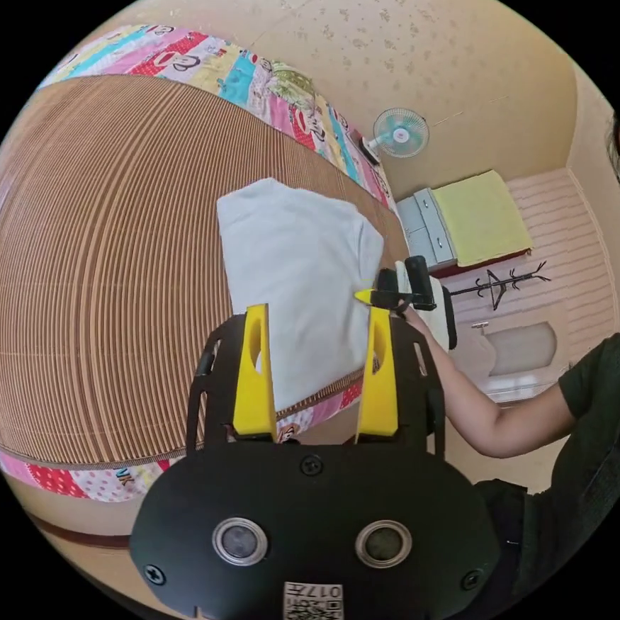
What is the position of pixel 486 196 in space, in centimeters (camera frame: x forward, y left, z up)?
(146.8, -195.5, 128.2)

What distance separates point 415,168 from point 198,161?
2.131 metres

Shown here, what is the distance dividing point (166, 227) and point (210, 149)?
23.7cm

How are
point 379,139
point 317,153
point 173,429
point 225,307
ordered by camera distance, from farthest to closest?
point 379,139, point 317,153, point 225,307, point 173,429

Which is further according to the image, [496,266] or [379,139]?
[496,266]

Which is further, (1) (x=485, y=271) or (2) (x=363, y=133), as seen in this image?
(1) (x=485, y=271)

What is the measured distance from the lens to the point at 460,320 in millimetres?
2136

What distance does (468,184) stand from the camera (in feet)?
5.199

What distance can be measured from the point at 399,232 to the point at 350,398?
1.063m

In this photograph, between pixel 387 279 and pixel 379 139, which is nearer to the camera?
pixel 387 279

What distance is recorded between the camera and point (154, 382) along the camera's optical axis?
0.746 ft

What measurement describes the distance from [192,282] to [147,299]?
0.079m

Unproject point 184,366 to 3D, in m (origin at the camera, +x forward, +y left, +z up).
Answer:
(0.264, 0.191, -0.085)

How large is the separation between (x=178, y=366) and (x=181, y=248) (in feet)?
0.620

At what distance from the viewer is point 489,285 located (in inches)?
69.37

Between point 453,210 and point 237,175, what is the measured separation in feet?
7.913

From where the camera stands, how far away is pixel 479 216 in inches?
61.70

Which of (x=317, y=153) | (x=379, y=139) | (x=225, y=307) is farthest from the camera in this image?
(x=379, y=139)

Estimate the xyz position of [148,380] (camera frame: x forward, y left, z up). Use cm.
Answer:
(22.2, 23.2, -9.9)

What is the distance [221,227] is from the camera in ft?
1.092

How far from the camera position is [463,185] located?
1.622 metres

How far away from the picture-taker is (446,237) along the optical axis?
1.769 m

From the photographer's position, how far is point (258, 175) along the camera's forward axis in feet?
1.391
